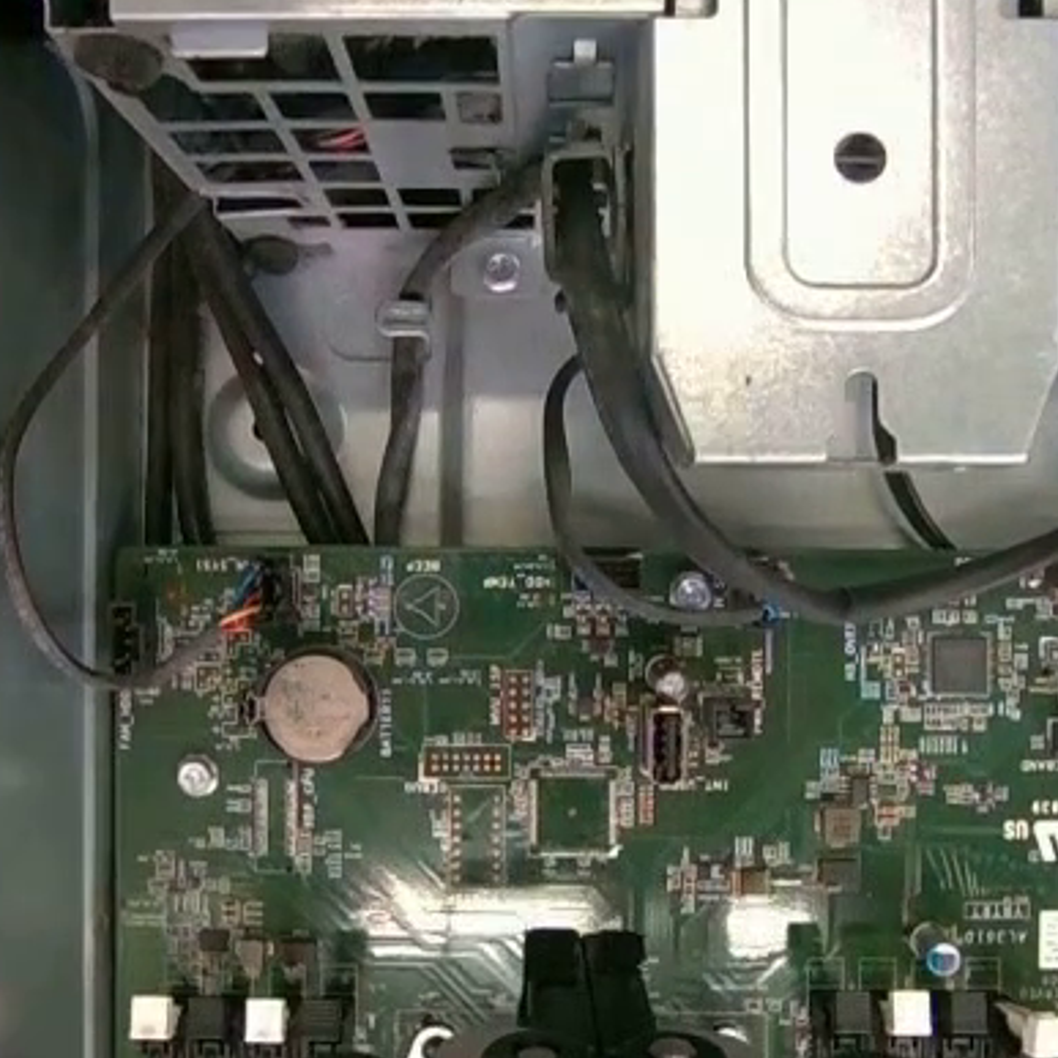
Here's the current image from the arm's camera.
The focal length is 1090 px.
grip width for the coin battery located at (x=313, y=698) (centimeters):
2.2
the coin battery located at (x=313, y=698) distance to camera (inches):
8.0
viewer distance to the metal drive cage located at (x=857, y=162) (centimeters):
12.7
